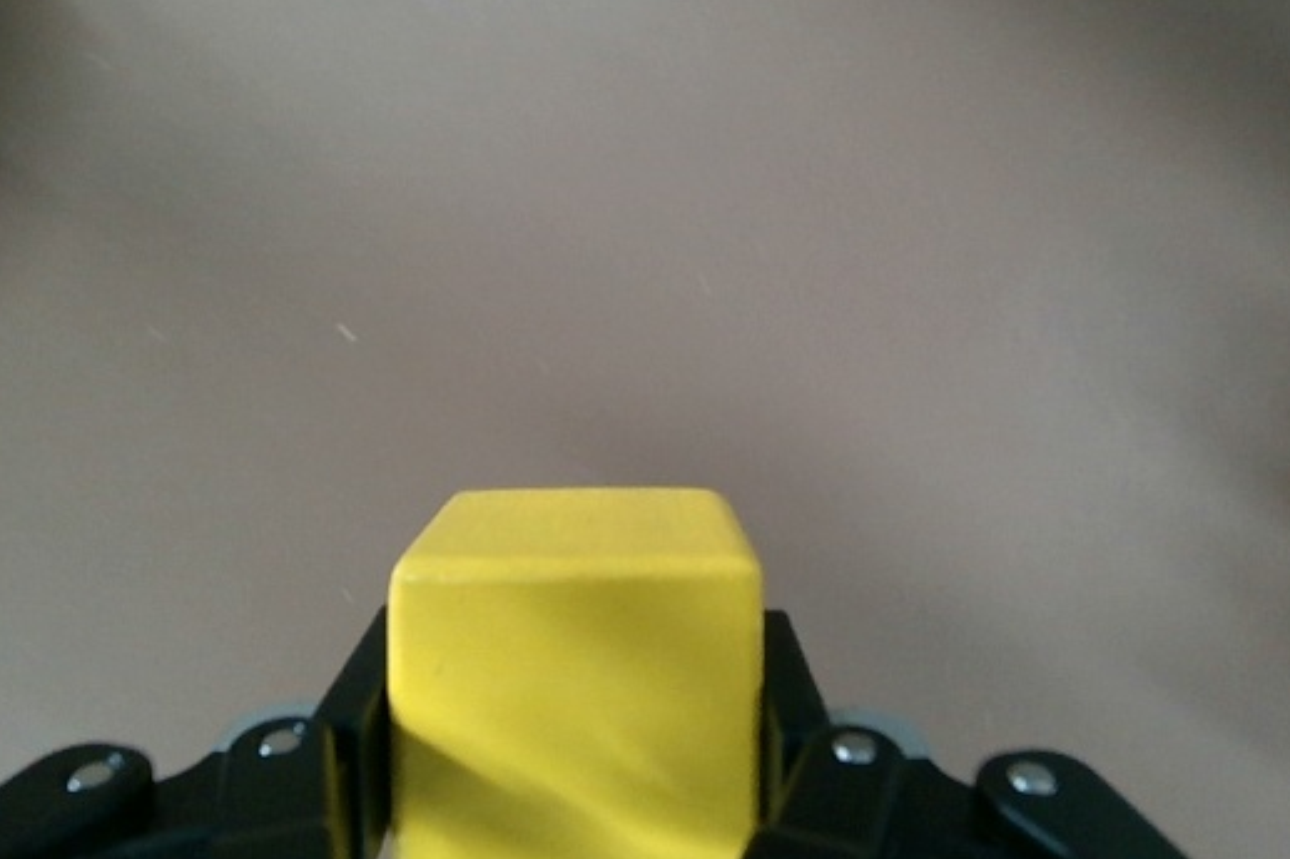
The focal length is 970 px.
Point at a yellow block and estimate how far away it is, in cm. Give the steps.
Location: (576, 628)
Edges: (389, 695), (758, 695)
Apparent span = 758 − 389 = 369 px
Actual span ≈ 5.1 cm
Distance from the camera = focal length × actual span ÷ apparent span = 970 × 5.1 ÷ 369 = 13.4 cm
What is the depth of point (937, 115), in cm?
49.1
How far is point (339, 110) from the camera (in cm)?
49.4
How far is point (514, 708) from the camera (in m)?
0.13
